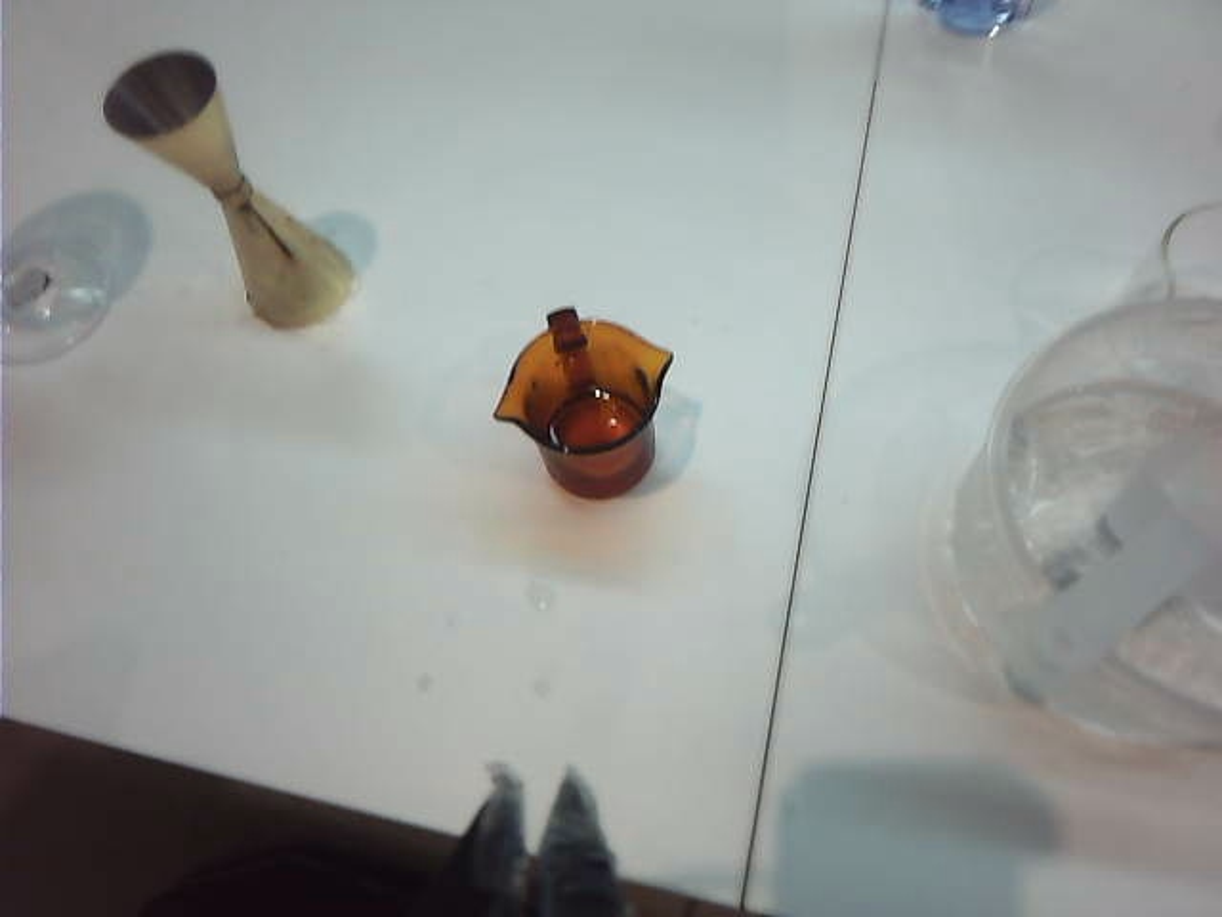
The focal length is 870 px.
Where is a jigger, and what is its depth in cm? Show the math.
Position in the image: (230, 201)
Opposite edges: (136, 63), (330, 314)
Size in the image = √((330 - 136)² + (314 - 63)²) = 317 px
Actual size ≈ 12.9 cm
Depth = focal length × actual size / size in the image = 870 × 12.9 / 317 = 35.4 cm
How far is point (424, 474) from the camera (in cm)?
38.6
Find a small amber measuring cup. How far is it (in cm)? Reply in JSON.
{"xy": [585, 413], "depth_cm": 38.4}
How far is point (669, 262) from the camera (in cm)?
42.4
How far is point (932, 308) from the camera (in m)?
0.40
